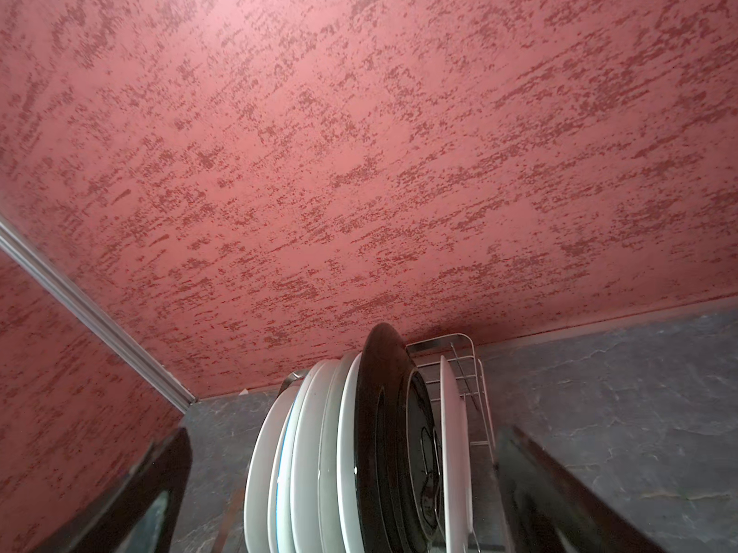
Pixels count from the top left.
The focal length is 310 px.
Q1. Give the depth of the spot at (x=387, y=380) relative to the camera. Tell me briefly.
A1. I'd estimate 27.5 centimetres.

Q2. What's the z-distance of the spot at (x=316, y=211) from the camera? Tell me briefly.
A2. Approximately 44.3 centimetres.

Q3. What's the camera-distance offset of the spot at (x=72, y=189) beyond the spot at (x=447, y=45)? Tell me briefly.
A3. It's 17.6 centimetres deeper.

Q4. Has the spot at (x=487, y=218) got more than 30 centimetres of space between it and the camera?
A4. yes

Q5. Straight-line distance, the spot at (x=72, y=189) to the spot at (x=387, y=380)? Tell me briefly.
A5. I get 62.4 centimetres.

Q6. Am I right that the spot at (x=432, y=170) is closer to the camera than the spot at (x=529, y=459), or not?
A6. no

